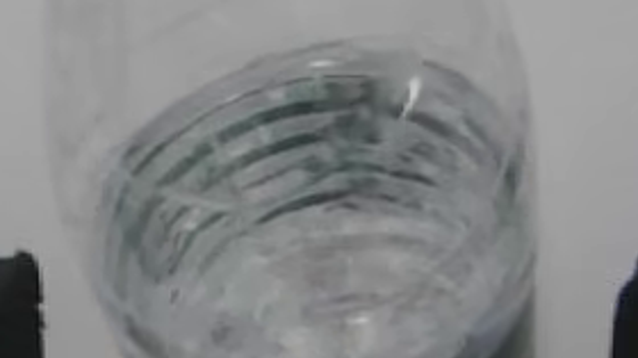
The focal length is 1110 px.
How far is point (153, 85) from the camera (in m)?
0.301
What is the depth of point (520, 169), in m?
0.260
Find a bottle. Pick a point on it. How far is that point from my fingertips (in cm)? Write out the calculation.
Where the fingertips would meet: pixel (318, 295), depth ≈ 12.1 cm
Bottle: pixel (299, 10), depth ≈ 31.4 cm
Forward = object depth − fingertip depth = 31.4 − 12.1 = 19.3 cm
Right of the fingertips ≈ -0.7 cm
Down from the fingertips ≈ -4.0 cm
Total distance = √(forward² + right² + down²) = √(19.3² + (-0.7)² + (-4.0)²) = 19.7 cm
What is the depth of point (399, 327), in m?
0.130
